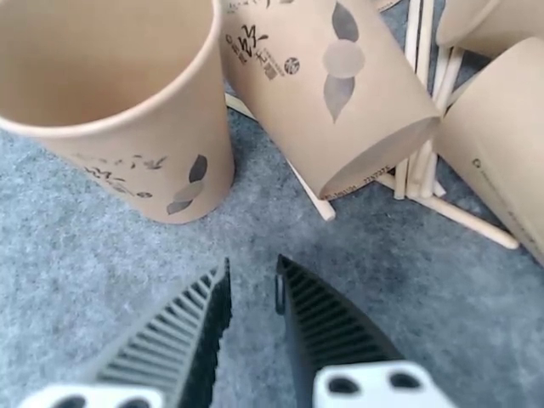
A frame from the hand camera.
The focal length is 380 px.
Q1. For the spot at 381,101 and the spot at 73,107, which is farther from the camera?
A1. The spot at 73,107.

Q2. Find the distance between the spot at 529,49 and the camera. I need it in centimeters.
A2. 12.3 centimetres.

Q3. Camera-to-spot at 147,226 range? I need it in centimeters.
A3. 16.6 centimetres.

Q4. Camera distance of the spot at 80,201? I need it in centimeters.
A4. 17.4 centimetres.

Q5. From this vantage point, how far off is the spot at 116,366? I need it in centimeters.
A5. 8.2 centimetres.

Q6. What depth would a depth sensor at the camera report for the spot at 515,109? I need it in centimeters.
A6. 11.9 centimetres.

